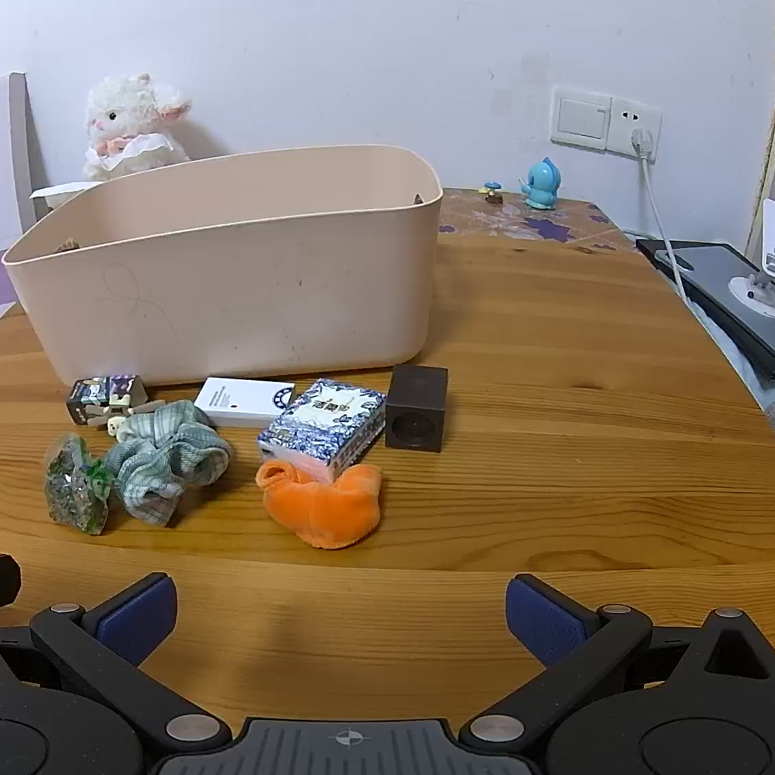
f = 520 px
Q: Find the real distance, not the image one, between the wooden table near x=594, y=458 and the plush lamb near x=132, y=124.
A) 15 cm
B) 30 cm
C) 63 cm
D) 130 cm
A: C
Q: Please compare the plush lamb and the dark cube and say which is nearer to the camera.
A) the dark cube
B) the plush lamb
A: A
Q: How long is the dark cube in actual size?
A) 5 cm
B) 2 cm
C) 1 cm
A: A
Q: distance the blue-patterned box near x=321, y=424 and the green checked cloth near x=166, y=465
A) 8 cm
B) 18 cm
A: A
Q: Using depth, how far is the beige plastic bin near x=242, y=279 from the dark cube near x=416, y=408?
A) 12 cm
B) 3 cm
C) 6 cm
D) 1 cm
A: A
